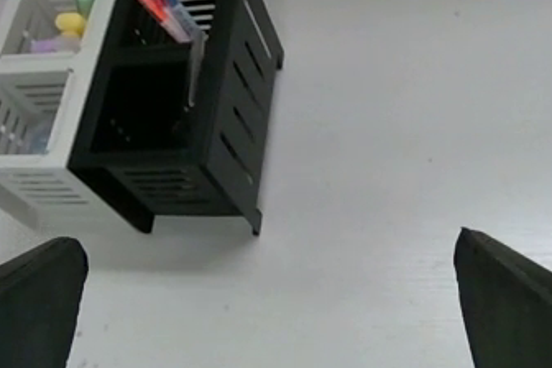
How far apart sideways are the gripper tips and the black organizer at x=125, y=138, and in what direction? 4.8 in left
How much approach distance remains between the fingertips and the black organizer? 10.2 in
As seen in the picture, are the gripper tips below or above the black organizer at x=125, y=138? below
